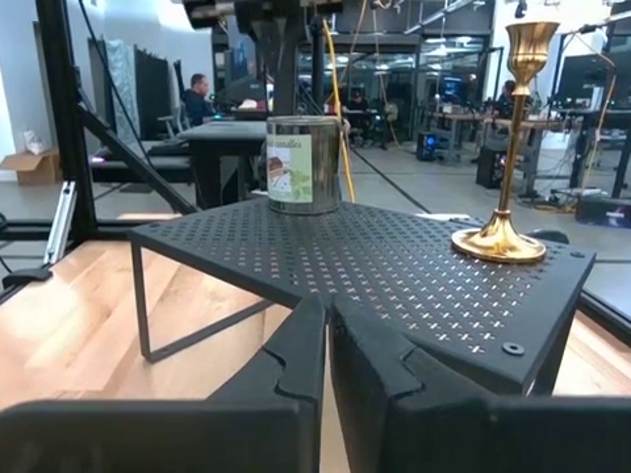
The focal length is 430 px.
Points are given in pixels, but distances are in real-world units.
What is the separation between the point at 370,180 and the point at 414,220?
468.1 cm

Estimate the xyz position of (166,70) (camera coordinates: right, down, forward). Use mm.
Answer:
(-1875, -2083, 5235)

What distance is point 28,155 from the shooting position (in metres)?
4.394

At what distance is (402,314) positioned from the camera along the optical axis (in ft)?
0.776

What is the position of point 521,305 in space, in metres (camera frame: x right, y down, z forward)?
(0.117, 0.039, 0.250)

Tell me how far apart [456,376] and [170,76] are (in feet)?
19.387

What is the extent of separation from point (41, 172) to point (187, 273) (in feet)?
15.070

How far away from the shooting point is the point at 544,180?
4495mm

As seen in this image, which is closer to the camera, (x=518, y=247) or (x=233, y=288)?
(x=518, y=247)

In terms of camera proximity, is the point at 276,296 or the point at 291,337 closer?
the point at 291,337

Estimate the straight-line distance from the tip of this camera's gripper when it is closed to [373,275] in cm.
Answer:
18.3

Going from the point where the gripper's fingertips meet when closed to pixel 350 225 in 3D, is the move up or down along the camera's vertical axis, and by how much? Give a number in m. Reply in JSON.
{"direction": "up", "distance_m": 0.029}

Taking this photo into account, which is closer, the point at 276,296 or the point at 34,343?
the point at 276,296

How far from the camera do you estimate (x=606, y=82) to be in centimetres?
368.4

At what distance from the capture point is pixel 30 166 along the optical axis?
165.88 inches

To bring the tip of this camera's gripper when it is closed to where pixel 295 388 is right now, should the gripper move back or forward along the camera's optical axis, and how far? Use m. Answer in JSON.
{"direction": "back", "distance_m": 0.049}

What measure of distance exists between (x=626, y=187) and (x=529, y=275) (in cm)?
499.2

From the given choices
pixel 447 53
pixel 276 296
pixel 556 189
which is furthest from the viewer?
pixel 447 53

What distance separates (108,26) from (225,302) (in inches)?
214.56

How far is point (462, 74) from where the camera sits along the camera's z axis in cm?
523.2

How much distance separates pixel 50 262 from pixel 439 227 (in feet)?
1.909

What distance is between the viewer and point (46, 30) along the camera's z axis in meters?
0.635

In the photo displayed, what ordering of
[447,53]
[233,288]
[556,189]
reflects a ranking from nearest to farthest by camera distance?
[233,288]
[556,189]
[447,53]

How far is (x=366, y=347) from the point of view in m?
0.079

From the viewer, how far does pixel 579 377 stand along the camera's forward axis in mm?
418

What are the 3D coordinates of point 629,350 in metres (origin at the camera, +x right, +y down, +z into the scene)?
(0.329, 0.120, 0.467)

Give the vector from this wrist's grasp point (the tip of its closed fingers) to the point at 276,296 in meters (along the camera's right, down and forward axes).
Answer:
(-0.028, 0.018, 0.156)
